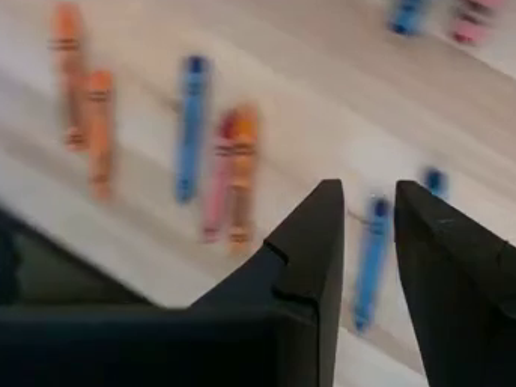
<question>Moving straight at a fixed speed, which of the red crayon near <480, 0> or the orange crayon near <100, 134> would take the camera fewer seconds to touch?</question>
<answer>the red crayon</answer>
<question>Which way should the camera pan to bring the orange crayon near <100, 134> to the centre of the view, left or right?</question>
<answer>left</answer>
<question>A robot ignoring depth compares the image sizes of the orange crayon near <100, 134> and the red crayon near <480, 0>. Would it overestimate or underestimate the true size of the red crayon near <480, 0> relative to the orange crayon near <100, 134>?</question>
<answer>overestimate</answer>
<question>To push the red crayon near <480, 0> off the farther of the photo's left and right edges, which side of it do I poke, right or left?</question>
<answer>right</answer>
<question>Sweeping upward from the bottom border of the picture, would the orange crayon near <100, 134> be reached after the longer blue crayon near <196, 65>?</question>
<answer>no</answer>
<question>Suppose someone mistakenly exchanged the positions of the longer blue crayon near <196, 65> and the orange crayon near <100, 134>. Would the longer blue crayon near <196, 65> end up on the right or left of the orange crayon near <100, 134> from this camera's view?</question>
<answer>left</answer>
